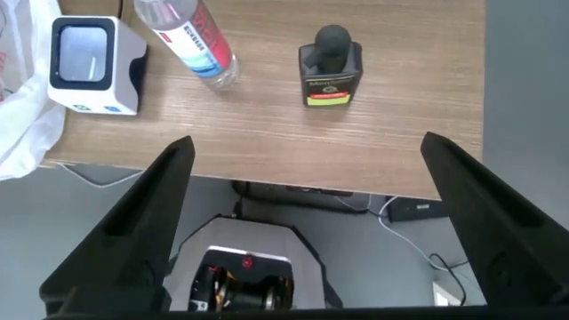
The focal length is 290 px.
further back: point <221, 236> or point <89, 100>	Point <221, 236>.
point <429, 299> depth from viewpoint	1014 mm.
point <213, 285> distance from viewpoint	853 mm.
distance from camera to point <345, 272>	1041 mm.
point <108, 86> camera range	352 mm.
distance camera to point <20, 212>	1185 mm.
